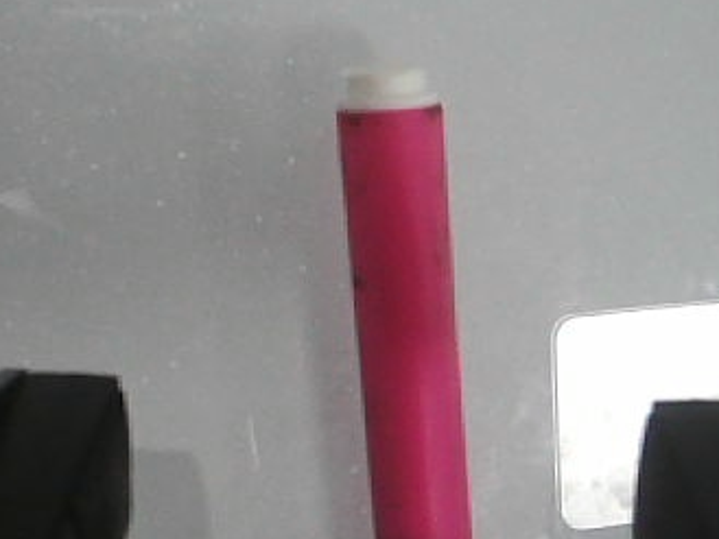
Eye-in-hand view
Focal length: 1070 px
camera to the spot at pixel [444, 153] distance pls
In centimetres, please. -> 15.5 cm
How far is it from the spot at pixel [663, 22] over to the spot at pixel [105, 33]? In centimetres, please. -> 8.7 cm
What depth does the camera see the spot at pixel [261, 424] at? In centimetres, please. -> 17.2 cm
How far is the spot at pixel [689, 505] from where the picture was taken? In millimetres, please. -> 94 mm
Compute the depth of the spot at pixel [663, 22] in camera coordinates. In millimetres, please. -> 169 mm
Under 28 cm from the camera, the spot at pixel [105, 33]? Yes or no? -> yes
